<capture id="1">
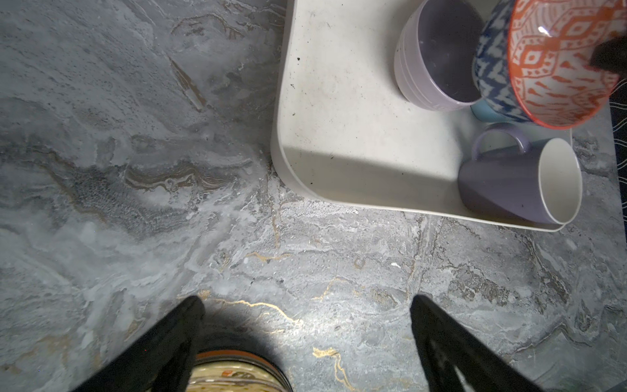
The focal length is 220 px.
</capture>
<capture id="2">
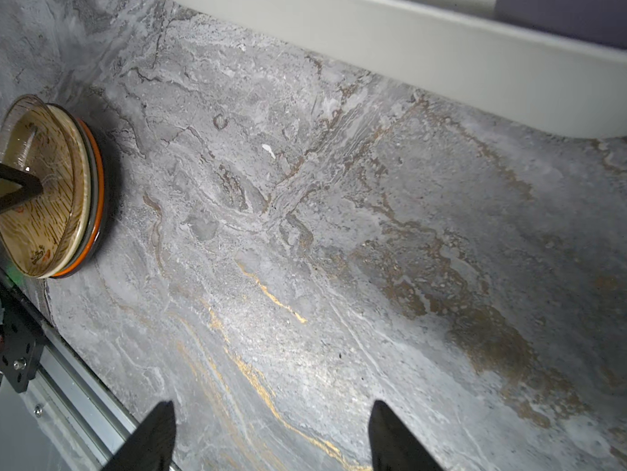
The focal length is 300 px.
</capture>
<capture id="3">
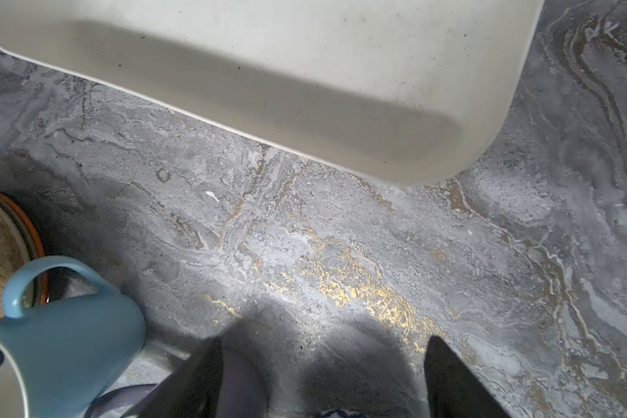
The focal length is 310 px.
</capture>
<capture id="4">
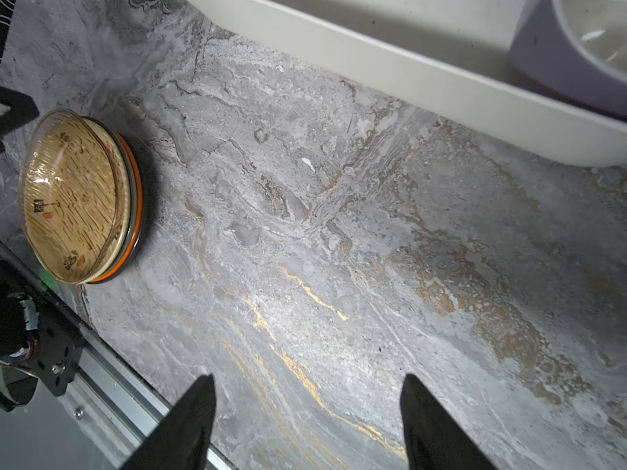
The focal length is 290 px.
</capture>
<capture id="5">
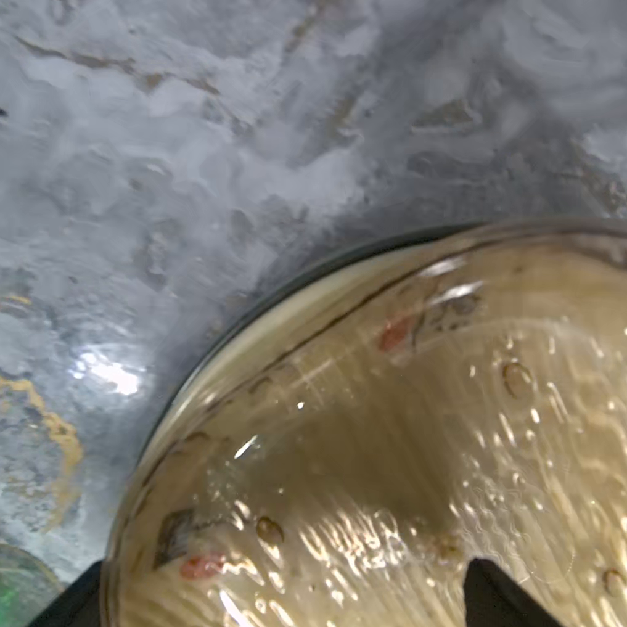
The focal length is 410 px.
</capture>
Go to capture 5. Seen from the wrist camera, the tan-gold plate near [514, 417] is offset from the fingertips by five centimetres right.
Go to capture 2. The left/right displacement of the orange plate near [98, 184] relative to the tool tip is fifteen centimetres left.
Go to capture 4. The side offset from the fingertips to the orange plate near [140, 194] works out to fifteen centimetres left.
